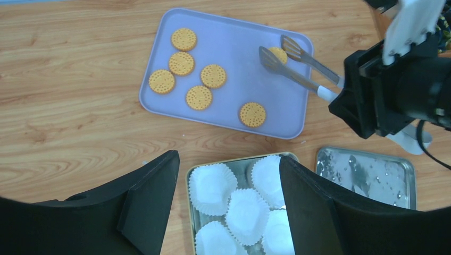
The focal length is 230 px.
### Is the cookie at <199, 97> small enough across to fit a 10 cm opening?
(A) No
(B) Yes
B

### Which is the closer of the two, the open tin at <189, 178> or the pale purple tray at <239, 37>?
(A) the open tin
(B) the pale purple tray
A

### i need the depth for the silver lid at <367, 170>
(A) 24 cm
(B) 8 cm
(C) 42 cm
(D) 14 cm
C

